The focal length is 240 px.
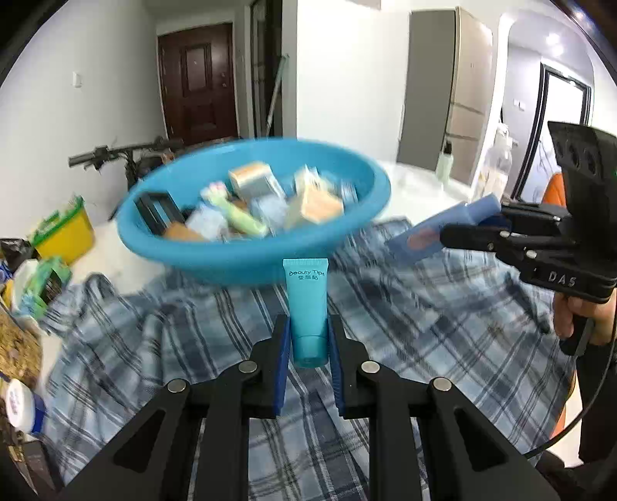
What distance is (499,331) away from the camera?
197 mm

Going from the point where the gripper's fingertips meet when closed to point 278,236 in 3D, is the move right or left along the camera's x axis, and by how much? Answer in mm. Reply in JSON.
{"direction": "left", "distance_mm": 20}

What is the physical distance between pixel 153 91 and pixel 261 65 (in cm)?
156.0

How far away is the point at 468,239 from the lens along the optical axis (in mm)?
137

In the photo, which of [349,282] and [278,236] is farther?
[349,282]

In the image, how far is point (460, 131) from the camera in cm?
130.5

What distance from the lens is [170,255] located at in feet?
0.504

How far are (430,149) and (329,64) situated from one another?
38.50 inches

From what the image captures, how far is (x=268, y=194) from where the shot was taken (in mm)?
323

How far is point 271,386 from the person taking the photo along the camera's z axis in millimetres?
74

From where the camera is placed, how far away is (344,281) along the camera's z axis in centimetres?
26.2

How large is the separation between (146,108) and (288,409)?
306.0 cm

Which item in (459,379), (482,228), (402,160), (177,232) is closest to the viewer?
(482,228)

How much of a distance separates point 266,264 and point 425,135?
1.869m

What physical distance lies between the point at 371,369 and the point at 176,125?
4.237 metres

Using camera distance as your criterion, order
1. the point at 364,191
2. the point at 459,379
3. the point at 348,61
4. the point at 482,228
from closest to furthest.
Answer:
1. the point at 482,228
2. the point at 459,379
3. the point at 364,191
4. the point at 348,61

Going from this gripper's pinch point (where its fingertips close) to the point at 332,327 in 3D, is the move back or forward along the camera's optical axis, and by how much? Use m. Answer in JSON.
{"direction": "back", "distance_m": 0.021}

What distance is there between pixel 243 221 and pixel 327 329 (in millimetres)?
206

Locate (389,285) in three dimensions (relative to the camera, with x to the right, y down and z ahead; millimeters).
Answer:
(88, 27, 245)

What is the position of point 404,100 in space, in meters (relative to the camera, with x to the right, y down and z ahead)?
(0.797, -1.324, 1.511)

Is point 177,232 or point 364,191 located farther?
point 364,191

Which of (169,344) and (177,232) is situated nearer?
(169,344)

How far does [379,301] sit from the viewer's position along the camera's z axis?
0.242m

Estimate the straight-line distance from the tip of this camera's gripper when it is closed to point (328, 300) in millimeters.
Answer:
123

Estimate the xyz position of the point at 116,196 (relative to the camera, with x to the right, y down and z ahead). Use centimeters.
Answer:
(-122.0, -40.6, 110.3)

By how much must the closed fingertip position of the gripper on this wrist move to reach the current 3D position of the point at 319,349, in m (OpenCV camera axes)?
(0.006, 0.010, -0.018)

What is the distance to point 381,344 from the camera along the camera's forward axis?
210mm
